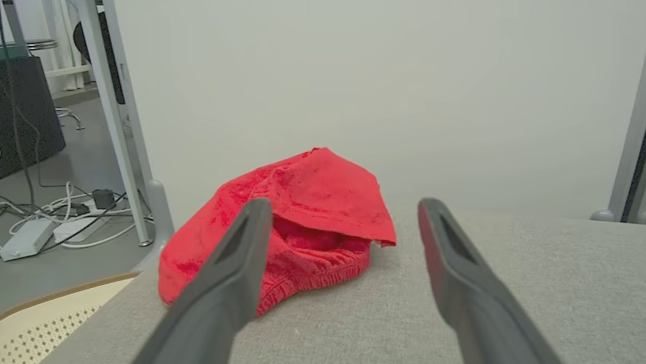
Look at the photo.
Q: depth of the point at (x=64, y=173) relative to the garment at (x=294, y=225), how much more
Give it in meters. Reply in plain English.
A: Close to 1.294 m.
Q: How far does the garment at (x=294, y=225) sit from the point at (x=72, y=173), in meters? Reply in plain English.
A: I get 1.612 m.
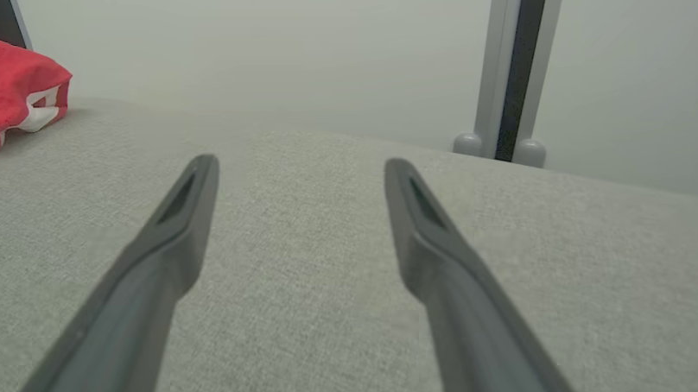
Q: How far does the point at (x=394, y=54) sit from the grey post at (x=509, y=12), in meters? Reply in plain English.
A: I get 0.160 m.
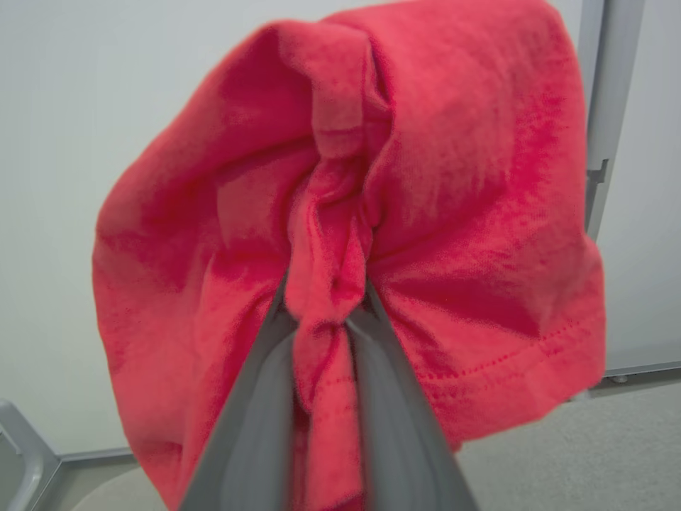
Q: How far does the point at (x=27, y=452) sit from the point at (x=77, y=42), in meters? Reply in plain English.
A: I get 0.753 m.
